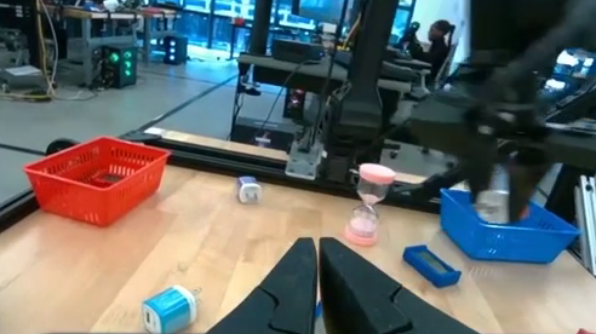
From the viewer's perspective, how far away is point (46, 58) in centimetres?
377.3

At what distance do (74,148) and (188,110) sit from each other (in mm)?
3667

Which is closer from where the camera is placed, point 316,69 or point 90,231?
point 90,231

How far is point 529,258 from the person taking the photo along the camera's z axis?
526 mm

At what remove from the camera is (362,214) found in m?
0.513

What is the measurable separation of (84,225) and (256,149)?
1.278 ft

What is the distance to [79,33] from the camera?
416.9 cm

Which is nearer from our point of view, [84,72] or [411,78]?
[411,78]

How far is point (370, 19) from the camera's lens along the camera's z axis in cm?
55.6

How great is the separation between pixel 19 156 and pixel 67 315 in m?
2.718

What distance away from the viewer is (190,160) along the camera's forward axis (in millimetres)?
648

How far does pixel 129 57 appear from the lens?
4403mm

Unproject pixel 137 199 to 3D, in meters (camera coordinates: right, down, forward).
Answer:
(-0.207, 0.041, 0.493)

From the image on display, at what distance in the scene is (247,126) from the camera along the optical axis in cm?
342.7

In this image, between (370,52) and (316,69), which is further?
(316,69)

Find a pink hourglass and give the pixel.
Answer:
(373, 202)

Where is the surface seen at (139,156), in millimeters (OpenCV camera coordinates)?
(-228, -15, 554)

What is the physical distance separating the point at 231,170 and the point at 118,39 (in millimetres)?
4382
